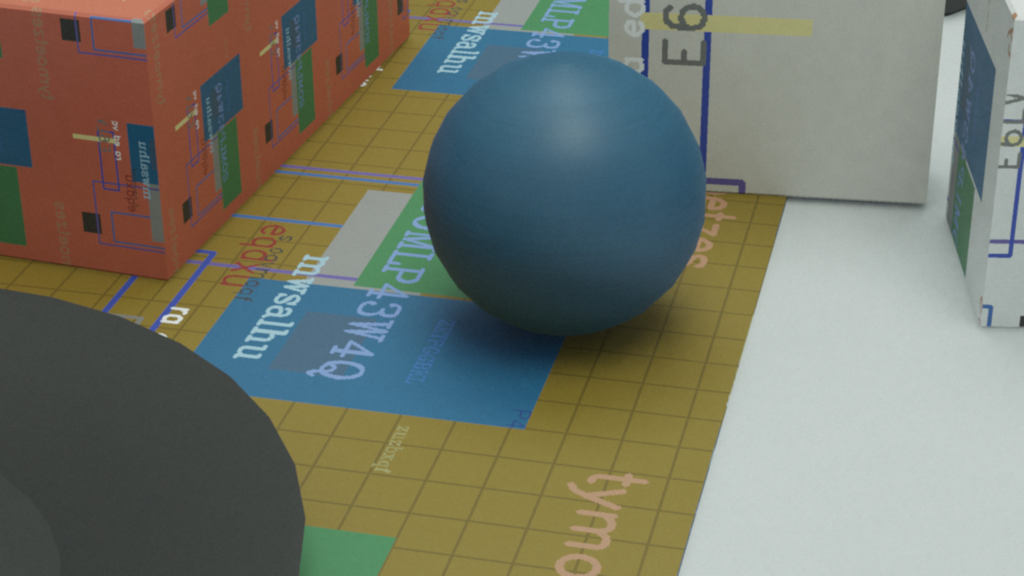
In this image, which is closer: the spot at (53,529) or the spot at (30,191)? The spot at (53,529)
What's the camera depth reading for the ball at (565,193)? 0.462 metres
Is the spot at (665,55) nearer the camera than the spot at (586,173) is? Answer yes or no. No
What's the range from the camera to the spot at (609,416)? 0.471 metres
